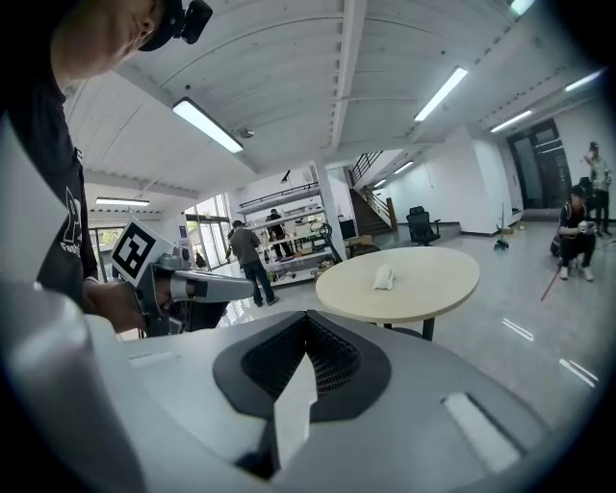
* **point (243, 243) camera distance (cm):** 228
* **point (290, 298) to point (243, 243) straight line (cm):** 124
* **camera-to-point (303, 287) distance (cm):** 283
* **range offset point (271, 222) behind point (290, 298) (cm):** 42
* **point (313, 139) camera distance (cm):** 263
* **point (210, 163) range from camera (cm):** 238
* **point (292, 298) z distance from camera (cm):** 246
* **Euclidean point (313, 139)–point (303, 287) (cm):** 305
